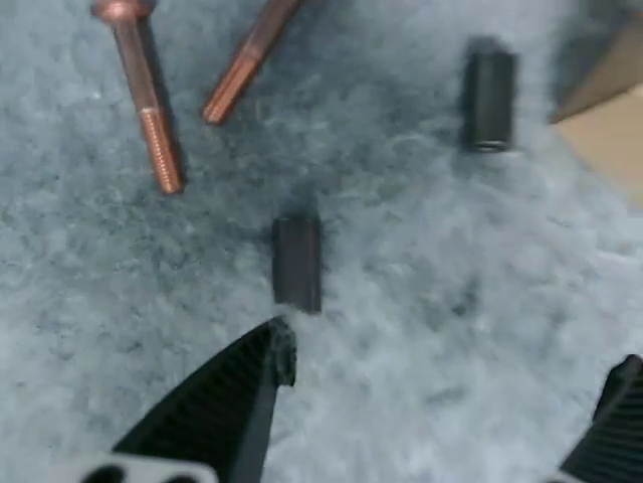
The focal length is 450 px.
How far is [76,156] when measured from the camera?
163mm

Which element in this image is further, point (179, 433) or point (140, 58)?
point (140, 58)

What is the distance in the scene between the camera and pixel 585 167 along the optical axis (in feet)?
0.597

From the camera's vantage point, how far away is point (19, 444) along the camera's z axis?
0.161 metres

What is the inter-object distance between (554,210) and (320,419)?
4.80 inches

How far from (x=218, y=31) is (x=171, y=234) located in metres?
0.077

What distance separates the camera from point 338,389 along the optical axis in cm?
17.2

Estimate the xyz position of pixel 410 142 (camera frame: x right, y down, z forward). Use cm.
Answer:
(3.1, -3.8, 17.5)

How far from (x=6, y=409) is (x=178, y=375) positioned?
61 mm

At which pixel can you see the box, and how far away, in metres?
[613,112], 0.152 metres

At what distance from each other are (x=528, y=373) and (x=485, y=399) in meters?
0.020

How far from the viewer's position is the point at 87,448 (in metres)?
0.163

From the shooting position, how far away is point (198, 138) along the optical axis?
6.58 inches

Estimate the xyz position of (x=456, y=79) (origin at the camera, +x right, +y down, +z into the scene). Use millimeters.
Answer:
(49, -63, 177)

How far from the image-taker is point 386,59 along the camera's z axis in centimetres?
17.4

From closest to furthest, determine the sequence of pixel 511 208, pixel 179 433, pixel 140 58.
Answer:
1. pixel 179 433
2. pixel 140 58
3. pixel 511 208

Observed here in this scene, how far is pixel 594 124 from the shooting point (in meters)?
0.165
